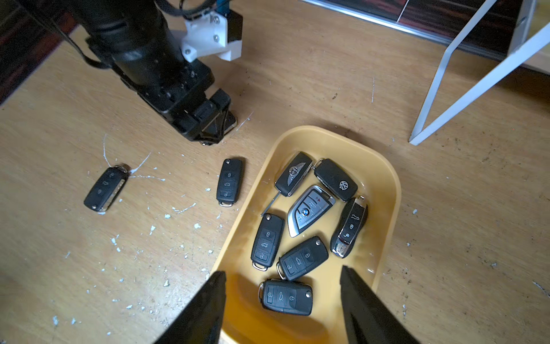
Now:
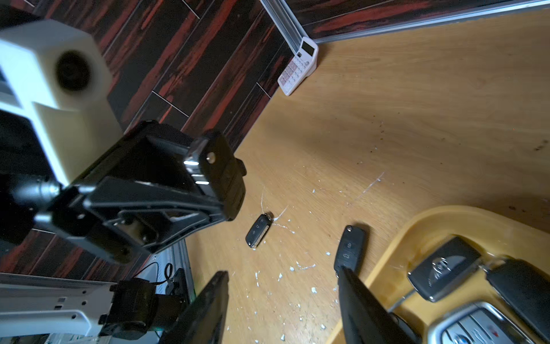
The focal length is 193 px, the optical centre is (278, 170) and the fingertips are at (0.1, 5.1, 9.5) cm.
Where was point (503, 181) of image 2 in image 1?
[320, 117]
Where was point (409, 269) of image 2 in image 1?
[275, 180]
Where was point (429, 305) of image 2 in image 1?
[287, 199]
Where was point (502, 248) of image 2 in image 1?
[321, 154]
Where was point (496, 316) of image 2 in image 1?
[319, 191]
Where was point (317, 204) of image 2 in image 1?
[191, 146]
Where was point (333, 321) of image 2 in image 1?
[220, 242]
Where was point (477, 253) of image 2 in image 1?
[310, 159]
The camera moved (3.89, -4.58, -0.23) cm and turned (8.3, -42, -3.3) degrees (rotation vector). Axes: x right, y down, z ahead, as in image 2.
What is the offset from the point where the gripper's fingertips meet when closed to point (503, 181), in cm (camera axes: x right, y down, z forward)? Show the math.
Same point in image 1: (320, 117)
Lens distortion: small, but non-square pixels can throw off triangulation
Estimated depth ≈ 20.7 cm
Right of the camera ≈ 24.3 cm
Down from the camera ≈ 1.2 cm
Offset = (right, down, depth) − fingertips = (24.3, 1.2, 20.7) − (0.1, 5.1, 9.5) = (24.2, -3.9, 11.2) cm
Is that point where the fingertips would close? no
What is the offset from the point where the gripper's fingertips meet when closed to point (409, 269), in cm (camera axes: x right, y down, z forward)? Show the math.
Same point in image 1: (275, 180)
Lens distortion: small, but non-square pixels can throw off triangulation
Estimated depth ≈ 21.4 cm
Right of the camera ≈ 14.6 cm
Down from the camera ≈ 10.3 cm
Offset = (right, down, depth) − fingertips = (14.6, 10.3, 21.4) − (0.1, 5.1, 9.5) = (14.5, 5.2, 11.9) cm
Is that point where the fingertips would close? no
